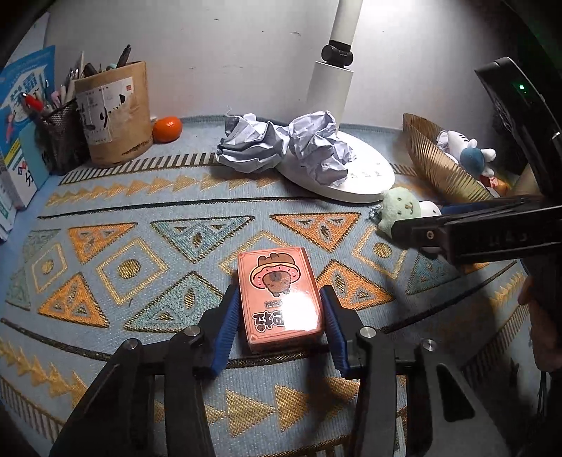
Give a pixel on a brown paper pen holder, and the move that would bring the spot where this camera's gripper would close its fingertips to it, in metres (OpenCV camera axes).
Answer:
[116,113], offset (-0.174, -0.165, 0.025)

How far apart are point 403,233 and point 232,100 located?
0.893ft

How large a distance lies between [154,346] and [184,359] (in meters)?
0.020

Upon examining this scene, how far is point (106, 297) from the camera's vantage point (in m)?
0.107

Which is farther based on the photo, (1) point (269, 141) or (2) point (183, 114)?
(2) point (183, 114)

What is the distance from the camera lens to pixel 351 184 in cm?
19.5

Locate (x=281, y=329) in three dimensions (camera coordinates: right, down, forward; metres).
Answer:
(0.001, 0.046, 0.099)

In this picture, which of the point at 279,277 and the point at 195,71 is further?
the point at 195,71

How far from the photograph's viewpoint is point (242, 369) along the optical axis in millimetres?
99

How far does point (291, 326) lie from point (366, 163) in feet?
0.680

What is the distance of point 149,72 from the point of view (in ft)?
0.626

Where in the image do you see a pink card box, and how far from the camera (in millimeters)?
[279,299], 109 millimeters

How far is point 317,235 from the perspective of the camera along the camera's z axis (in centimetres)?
16.9

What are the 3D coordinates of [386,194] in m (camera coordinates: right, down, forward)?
(0.101, -0.037, 0.182)

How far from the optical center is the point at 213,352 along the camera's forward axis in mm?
69

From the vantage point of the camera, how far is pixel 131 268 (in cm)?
12.5

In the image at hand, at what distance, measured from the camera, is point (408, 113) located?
0.977 feet

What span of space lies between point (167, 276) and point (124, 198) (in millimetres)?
104

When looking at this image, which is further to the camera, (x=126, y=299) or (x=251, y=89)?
(x=251, y=89)

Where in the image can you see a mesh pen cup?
[61,141]
